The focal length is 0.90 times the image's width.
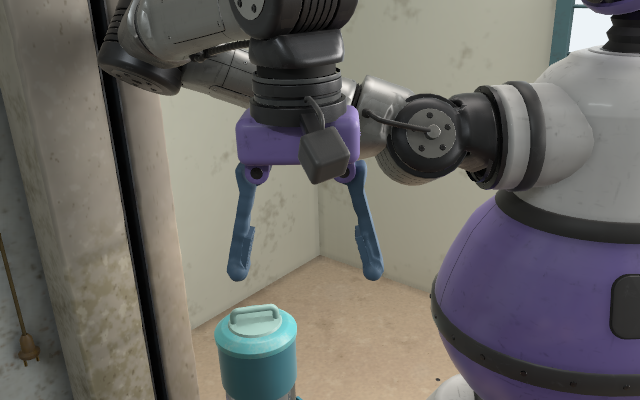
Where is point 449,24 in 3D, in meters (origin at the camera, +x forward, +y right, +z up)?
(2.170, 0.488, 0.662)

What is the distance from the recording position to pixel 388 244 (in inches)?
105.99

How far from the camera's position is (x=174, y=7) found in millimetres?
484

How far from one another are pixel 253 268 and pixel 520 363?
1.995 metres

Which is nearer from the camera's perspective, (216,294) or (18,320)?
(18,320)

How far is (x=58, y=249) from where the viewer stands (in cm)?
72.2

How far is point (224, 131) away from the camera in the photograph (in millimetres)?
2313

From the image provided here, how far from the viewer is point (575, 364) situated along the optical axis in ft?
2.269

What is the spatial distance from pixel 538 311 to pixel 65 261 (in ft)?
1.936

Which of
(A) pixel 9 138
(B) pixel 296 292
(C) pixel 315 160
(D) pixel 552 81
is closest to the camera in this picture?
(C) pixel 315 160

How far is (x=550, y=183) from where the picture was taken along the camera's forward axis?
67.7 centimetres

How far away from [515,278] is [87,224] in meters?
0.543

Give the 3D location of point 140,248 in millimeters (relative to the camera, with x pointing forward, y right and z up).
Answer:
(814, -254, -69)

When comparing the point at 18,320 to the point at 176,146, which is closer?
the point at 18,320

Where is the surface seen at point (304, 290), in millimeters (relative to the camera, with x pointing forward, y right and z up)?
(2680, -72, -421)

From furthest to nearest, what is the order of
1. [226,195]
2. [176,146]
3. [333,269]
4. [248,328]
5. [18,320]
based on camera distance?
[333,269]
[226,195]
[176,146]
[248,328]
[18,320]

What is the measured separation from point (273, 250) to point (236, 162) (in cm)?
51.7

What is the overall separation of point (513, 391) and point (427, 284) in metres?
1.894

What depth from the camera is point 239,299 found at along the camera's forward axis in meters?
2.599

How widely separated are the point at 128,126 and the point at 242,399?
2.283 feet

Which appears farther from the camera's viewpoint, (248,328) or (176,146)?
(176,146)

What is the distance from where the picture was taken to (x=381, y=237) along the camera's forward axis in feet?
8.879

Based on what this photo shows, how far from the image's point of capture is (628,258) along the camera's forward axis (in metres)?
0.657
